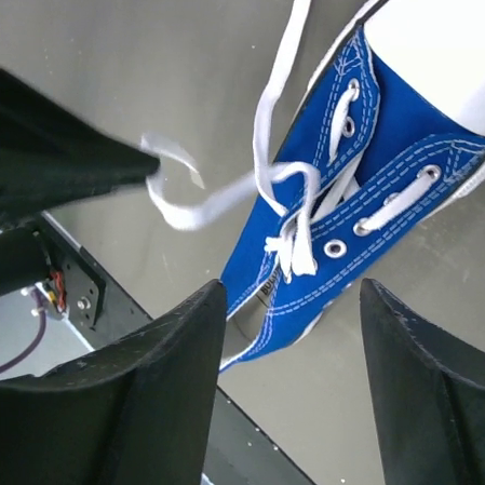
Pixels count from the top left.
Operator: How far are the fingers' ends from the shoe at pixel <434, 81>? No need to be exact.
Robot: approximately 0.09 metres
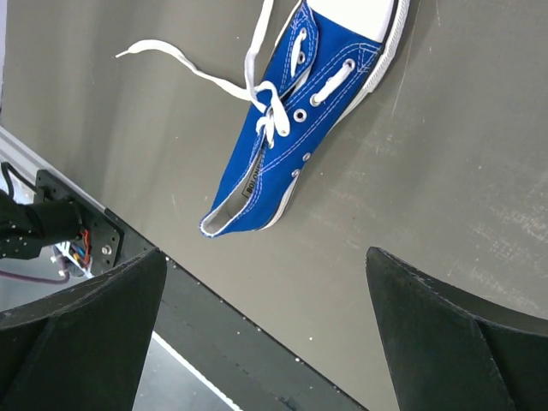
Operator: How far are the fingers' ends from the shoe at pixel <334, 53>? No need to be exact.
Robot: approximately 0.16 metres
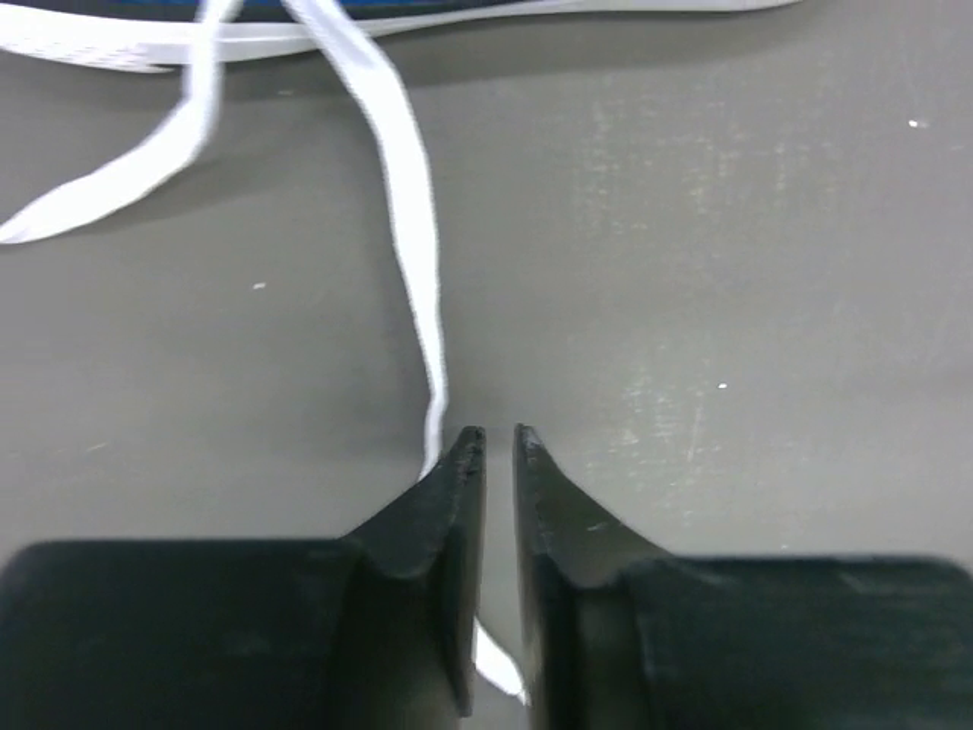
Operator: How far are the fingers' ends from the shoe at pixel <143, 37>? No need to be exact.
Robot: approximately 0.12 metres
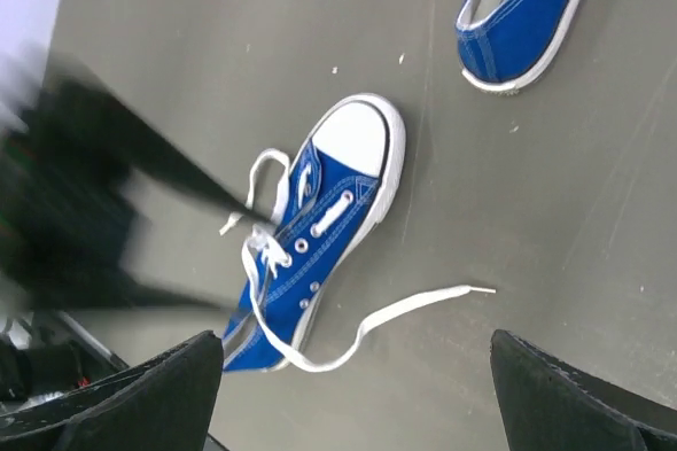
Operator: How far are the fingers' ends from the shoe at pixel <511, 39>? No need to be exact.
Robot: approximately 0.23 metres
